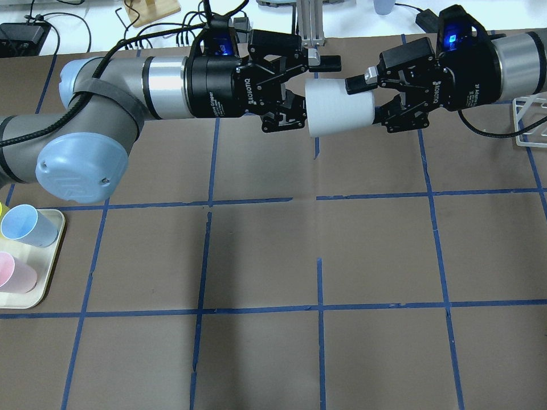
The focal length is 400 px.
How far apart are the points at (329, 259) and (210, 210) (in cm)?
28.6
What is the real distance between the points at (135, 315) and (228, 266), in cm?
20.4
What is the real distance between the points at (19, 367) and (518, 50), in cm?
99.2
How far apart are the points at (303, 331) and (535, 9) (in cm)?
115.4
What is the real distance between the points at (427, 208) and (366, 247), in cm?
16.1
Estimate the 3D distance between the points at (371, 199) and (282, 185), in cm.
20.3
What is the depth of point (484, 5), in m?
1.208
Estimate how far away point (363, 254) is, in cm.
82.8
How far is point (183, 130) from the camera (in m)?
0.986
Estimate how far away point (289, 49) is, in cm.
43.5
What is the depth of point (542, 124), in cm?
92.1
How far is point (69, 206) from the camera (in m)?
0.906
